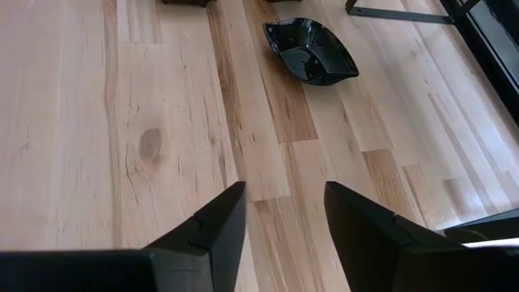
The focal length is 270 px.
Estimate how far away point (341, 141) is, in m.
0.27
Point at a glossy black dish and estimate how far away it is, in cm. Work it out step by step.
Pixel: (314, 55)
Edge pixels: (286, 19), (335, 82)
Size in the image = √((335 - 286)² + (82 - 19)²) = 80 px
Real size ≈ 8.5 cm
Depth = focal length × real size / size in the image = 270 × 8.5 / 80 = 28.7 cm
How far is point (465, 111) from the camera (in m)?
0.34
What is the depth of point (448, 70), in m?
0.37
